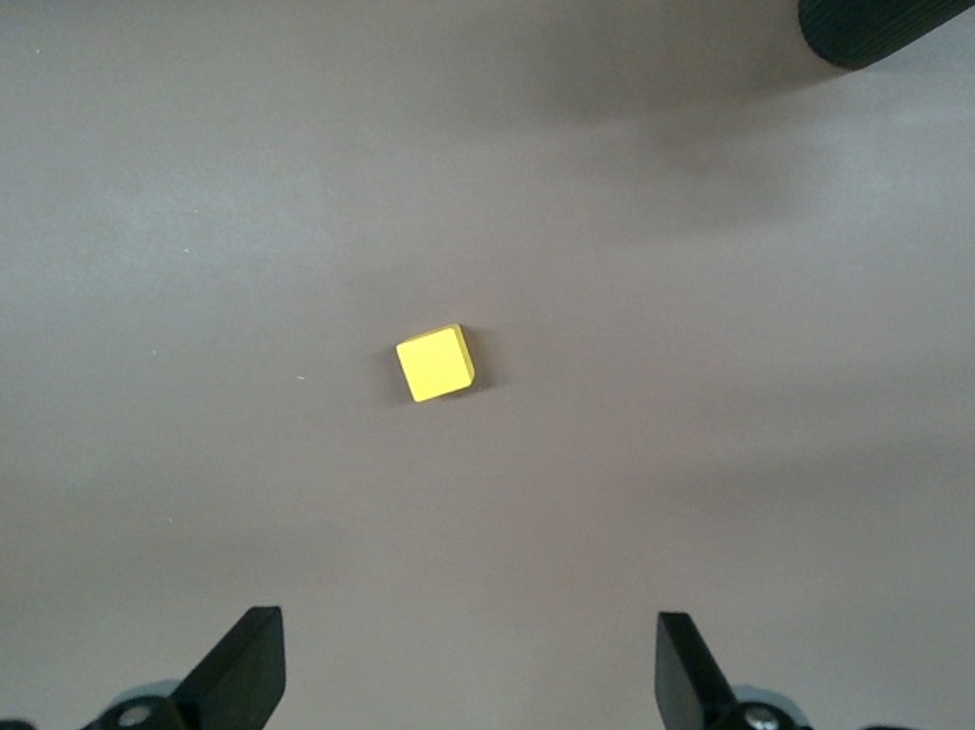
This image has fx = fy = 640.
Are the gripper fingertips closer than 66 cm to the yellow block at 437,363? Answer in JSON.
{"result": true}
